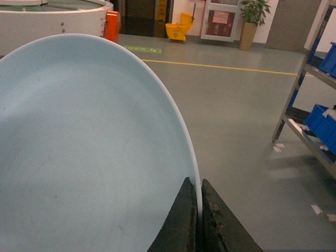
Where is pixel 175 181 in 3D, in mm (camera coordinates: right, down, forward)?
(3, 23, 100)

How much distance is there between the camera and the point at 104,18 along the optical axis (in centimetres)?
192.3

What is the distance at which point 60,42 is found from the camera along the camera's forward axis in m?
0.132

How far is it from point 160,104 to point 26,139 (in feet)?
0.292

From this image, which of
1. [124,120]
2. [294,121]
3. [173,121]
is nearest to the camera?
[173,121]

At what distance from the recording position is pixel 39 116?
14.6 cm

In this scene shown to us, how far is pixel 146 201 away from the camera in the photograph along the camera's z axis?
112 millimetres

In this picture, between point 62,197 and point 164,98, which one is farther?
point 62,197

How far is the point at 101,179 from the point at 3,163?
0.223ft

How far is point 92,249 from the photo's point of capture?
0.374 ft

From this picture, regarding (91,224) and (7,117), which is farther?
(7,117)

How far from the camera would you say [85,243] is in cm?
11.6

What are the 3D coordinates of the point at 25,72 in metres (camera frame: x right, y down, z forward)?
(-0.084, -0.032, 0.146)

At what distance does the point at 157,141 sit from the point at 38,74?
3.43 inches

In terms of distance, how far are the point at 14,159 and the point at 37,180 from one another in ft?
0.074

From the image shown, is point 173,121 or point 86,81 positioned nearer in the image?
point 173,121

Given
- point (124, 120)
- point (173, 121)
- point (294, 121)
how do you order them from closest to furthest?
point (173, 121) < point (124, 120) < point (294, 121)

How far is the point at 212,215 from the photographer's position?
75 millimetres

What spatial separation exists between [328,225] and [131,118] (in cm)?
165.6

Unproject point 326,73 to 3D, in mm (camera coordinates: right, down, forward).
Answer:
(1052, -350, 1584)

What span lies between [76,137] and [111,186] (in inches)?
1.44

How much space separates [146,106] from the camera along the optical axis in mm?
120

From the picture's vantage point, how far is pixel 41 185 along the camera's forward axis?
133 millimetres
